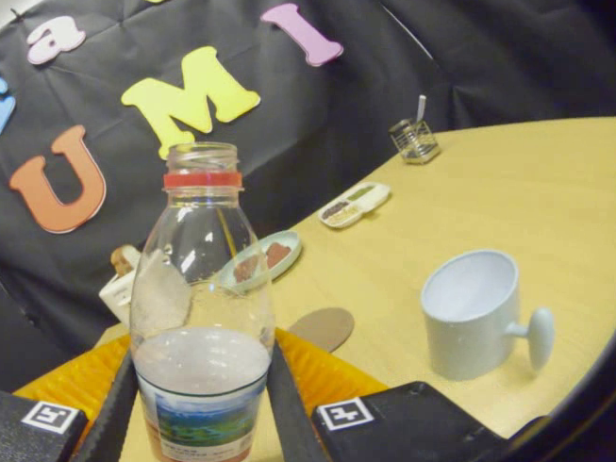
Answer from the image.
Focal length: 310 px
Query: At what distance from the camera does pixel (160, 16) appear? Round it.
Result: Around 67 cm.
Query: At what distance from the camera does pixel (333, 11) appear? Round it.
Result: Around 82 cm.
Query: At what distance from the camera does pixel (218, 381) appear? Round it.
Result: Around 9 cm.
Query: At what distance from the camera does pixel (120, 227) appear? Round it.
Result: Around 74 cm.
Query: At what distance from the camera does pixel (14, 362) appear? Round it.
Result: Around 49 cm.
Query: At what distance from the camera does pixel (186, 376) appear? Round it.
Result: Around 9 cm.
